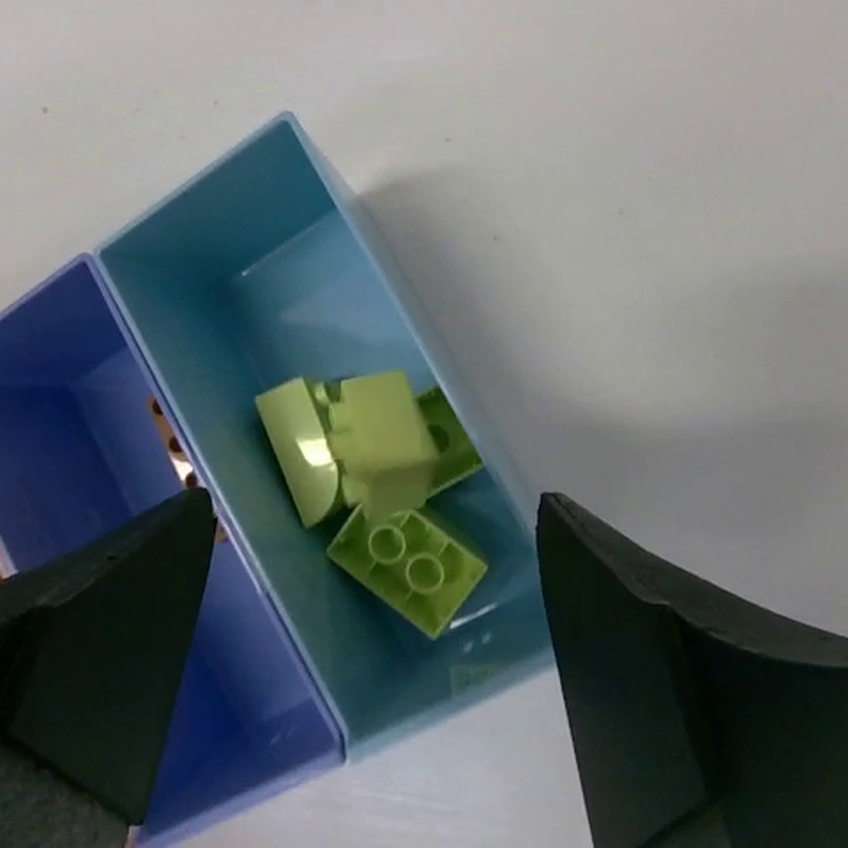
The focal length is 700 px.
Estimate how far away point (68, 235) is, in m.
0.293
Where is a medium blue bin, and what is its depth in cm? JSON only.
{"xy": [251, 283], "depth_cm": 27.1}
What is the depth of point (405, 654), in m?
0.250
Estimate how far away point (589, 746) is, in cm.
10.9
